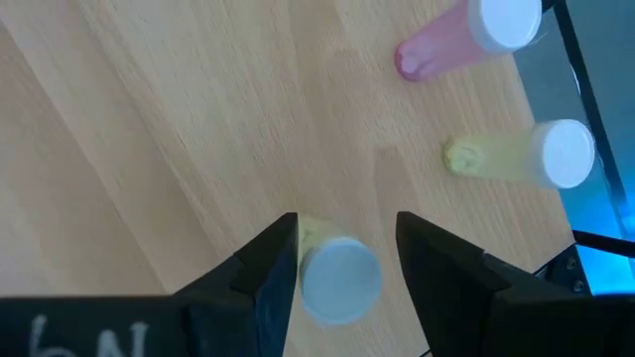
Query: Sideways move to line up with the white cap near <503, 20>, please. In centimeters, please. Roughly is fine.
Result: 5 cm right
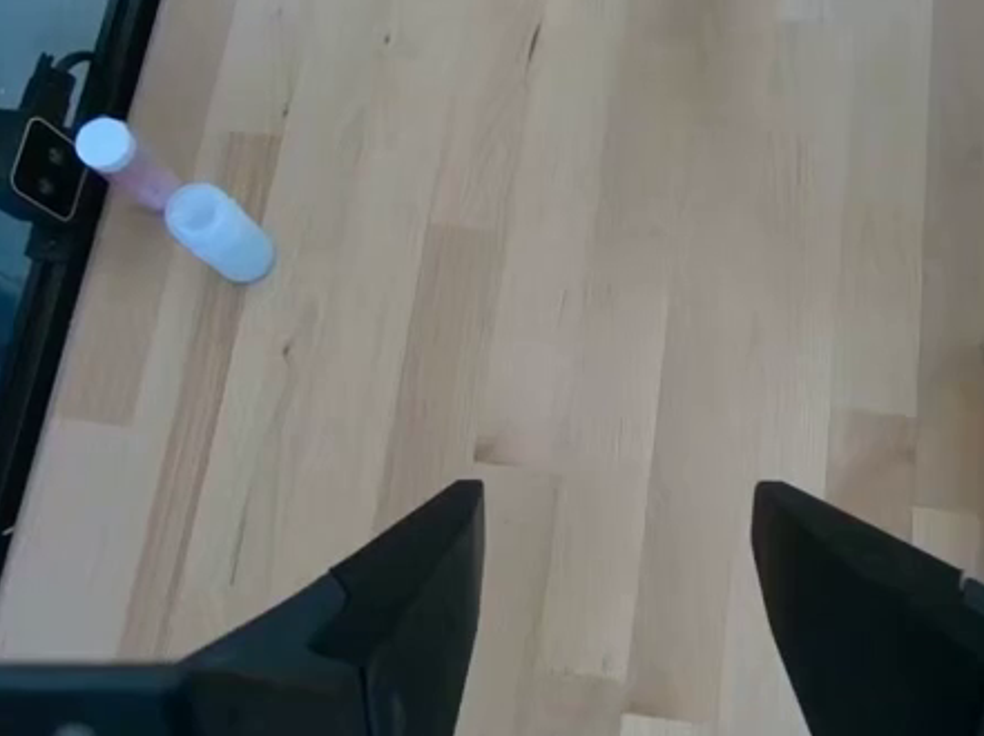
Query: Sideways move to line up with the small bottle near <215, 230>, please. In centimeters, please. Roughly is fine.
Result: 17 cm left
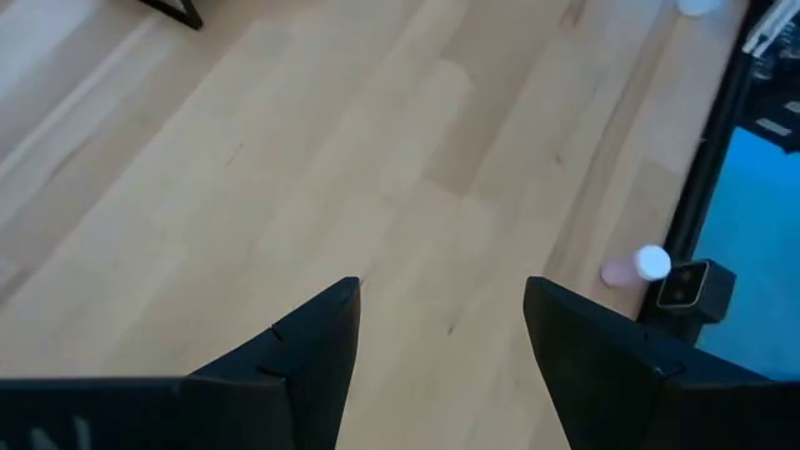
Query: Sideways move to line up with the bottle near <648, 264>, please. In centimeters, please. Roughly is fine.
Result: 18 cm right
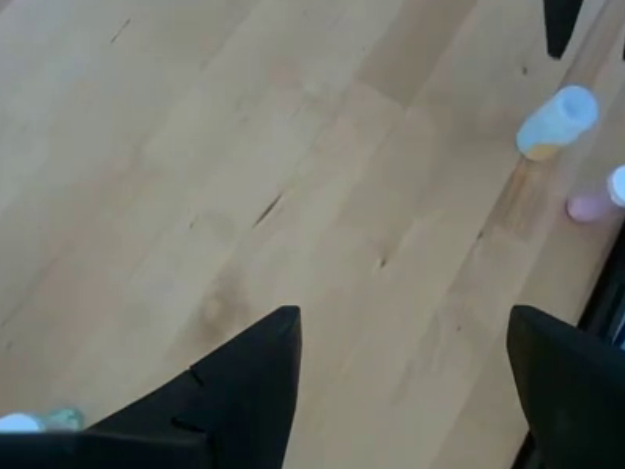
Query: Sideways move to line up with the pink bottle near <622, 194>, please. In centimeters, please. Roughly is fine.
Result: 16 cm right
